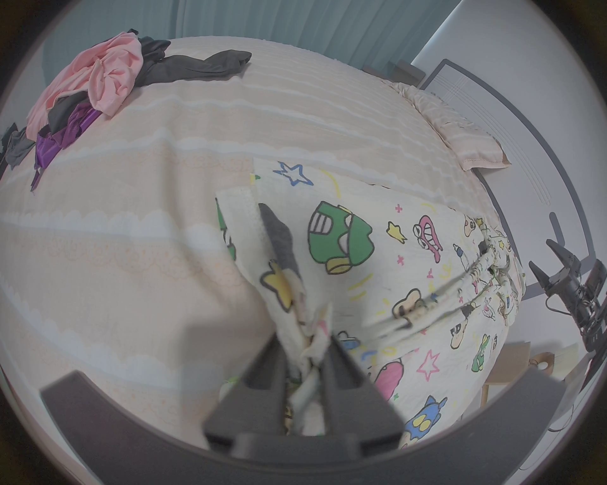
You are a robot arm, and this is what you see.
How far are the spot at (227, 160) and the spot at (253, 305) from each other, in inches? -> 4 in
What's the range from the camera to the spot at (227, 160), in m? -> 0.11 m
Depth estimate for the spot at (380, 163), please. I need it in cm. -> 17 cm
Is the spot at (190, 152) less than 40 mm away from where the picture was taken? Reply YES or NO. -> NO
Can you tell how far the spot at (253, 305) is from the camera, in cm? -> 8 cm
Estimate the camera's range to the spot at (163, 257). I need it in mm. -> 72 mm
